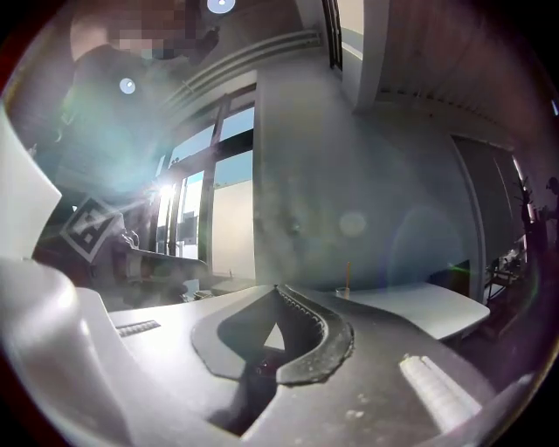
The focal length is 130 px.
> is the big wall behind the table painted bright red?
No, it's grey.
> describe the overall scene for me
A wide fisheye view of a bright indoor room, with a person at the left and tall windows letting in strong sunlight behind them. Pale table surfaces sit in front of a large plain wall, and a dark curved piece with a textured edge is in the foreground. Lens flare and haze wash out part of the view.
> Need depth of the point at (x=348, y=271) from the camera. Report lengths in feet. Just the number.
2.8
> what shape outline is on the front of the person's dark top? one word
Diamond
> Tell me which of pixel (x=225, y=114) and pixel (x=345, y=209) is more distant from the lens.
pixel (x=225, y=114)
> Measured from the camera, is pixel (x=169, y=171) farther than pixel (x=272, y=264)? True or false?
true
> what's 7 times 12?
84
> How far away from the viewer does pixel (x=237, y=123) sit? Report lengths in feet. Just the number.
6.4
